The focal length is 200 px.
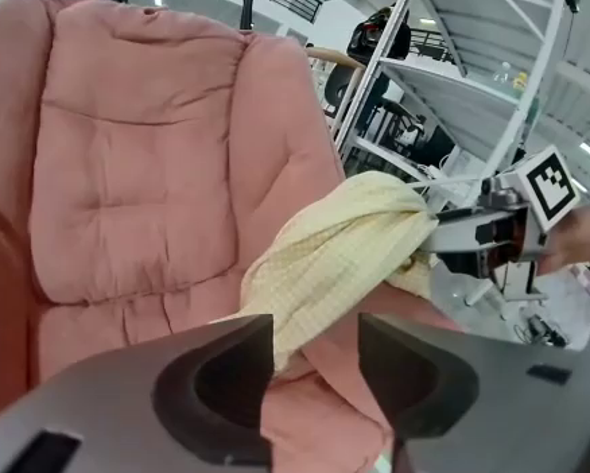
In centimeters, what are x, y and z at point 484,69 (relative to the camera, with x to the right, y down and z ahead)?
(118.4, -103.2, 69.7)

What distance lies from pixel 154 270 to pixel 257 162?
0.863ft

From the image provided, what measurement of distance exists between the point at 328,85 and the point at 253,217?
150.1cm

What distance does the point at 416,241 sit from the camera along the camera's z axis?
17.2 cm

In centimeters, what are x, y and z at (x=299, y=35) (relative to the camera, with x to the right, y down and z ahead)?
(-0.7, -602.6, 442.7)

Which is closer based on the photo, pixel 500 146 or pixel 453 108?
pixel 500 146

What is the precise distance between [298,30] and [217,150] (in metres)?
7.127

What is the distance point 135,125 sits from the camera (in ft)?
0.908

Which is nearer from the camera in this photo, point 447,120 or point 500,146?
point 500,146

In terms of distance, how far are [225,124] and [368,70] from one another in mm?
696

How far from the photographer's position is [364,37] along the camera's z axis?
1067 mm

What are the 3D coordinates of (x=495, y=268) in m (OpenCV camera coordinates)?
(0.220, 0.043, 0.166)

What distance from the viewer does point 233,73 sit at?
33.2cm

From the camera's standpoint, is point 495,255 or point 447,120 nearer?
point 495,255

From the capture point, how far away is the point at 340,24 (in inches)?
137.02

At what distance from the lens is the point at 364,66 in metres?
0.682

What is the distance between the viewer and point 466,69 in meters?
0.826

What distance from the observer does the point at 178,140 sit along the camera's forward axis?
32.0 cm

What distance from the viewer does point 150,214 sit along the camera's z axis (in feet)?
1.039

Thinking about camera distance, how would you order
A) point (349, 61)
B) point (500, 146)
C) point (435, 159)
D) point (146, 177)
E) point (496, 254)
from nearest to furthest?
point (496, 254), point (146, 177), point (500, 146), point (349, 61), point (435, 159)

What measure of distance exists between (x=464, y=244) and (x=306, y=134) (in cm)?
28.6

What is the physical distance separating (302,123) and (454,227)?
0.285m

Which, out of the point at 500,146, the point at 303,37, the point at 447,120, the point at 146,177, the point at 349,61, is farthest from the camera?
the point at 303,37
